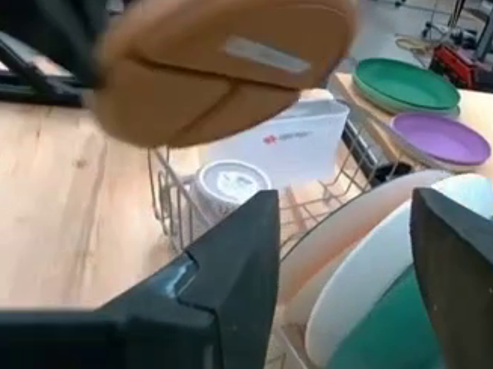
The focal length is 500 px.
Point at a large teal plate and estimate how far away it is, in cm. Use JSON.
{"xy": [407, 83], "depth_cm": 116.8}
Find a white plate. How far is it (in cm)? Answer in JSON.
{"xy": [377, 261], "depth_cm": 35.1}
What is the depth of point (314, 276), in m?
0.386
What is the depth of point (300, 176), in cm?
66.0
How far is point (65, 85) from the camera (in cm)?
78.9
